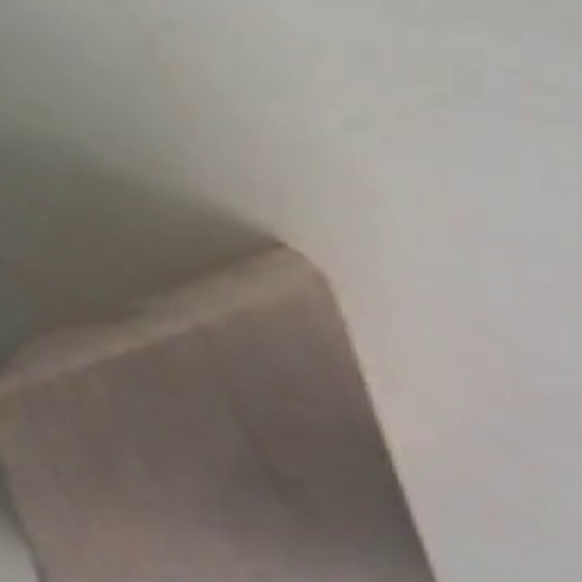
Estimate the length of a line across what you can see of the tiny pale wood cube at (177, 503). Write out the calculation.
Real span ~ 3.8 cm
Edges: (35, 555), (378, 431)
Span in the image = sqrt((378 - 35)**2 + (555 - 431)**2) = 365 px
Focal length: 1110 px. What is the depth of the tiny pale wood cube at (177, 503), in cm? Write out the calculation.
Distance from the camera = focal length * real span / span in the image = 1110 * 3.8 / 365 = 11.6 cm
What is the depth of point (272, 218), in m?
0.15
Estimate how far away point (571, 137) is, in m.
0.15
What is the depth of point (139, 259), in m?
0.15
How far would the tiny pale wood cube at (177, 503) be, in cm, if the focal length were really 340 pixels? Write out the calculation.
Distance from the camera = focal length * real span / span in the image = 340 * 3.8 / 365 = 3.5 cm
